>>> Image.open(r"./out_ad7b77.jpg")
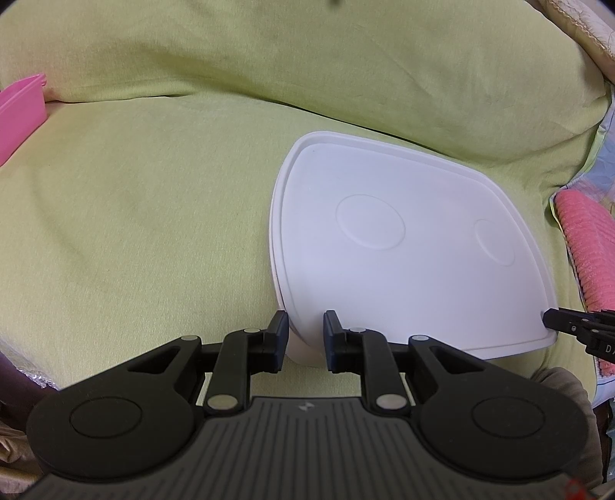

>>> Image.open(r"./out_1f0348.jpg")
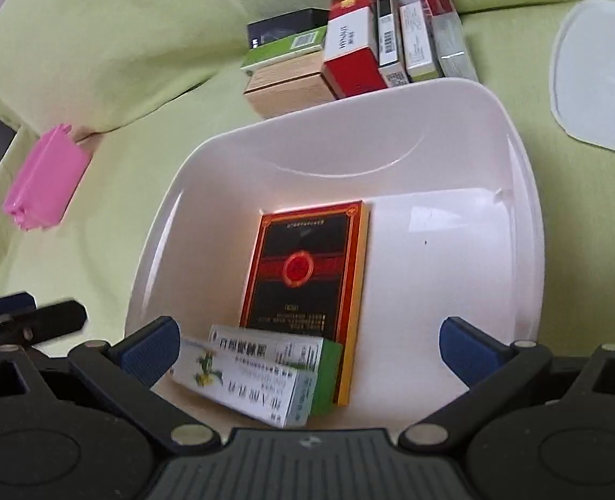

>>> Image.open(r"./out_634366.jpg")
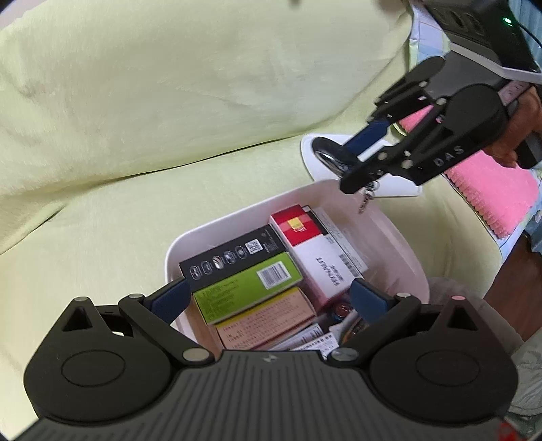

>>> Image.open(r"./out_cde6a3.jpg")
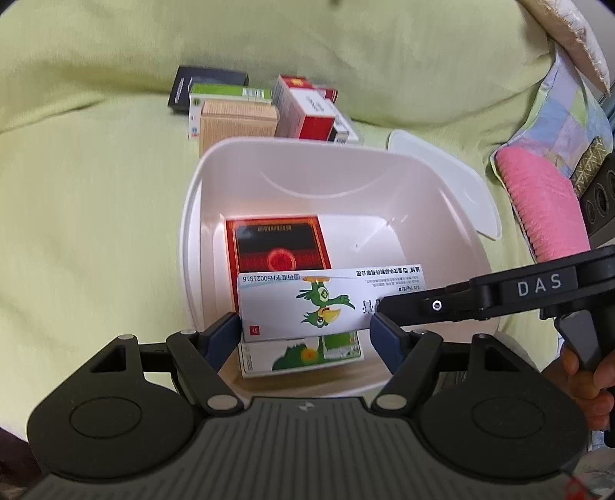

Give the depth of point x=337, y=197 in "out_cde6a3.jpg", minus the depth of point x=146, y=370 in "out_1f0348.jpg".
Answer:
0.248 m.
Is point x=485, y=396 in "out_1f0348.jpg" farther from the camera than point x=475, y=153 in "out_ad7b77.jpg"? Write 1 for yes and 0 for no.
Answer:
0
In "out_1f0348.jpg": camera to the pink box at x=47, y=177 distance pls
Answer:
0.769 m.
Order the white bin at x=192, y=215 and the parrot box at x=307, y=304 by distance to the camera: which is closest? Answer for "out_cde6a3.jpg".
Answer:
The parrot box.
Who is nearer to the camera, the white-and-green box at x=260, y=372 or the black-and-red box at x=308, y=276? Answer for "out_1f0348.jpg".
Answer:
The white-and-green box.
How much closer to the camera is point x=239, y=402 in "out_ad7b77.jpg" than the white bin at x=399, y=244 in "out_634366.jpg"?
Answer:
0.251 m.
